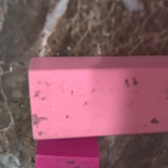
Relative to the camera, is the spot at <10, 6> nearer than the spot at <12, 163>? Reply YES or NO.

YES

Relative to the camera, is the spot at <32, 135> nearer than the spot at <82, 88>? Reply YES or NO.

NO

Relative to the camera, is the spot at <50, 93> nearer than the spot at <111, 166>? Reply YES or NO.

YES

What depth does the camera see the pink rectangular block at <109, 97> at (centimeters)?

6.5

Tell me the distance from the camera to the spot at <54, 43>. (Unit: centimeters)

6.7

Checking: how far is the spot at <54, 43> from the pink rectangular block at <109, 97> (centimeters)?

2.9

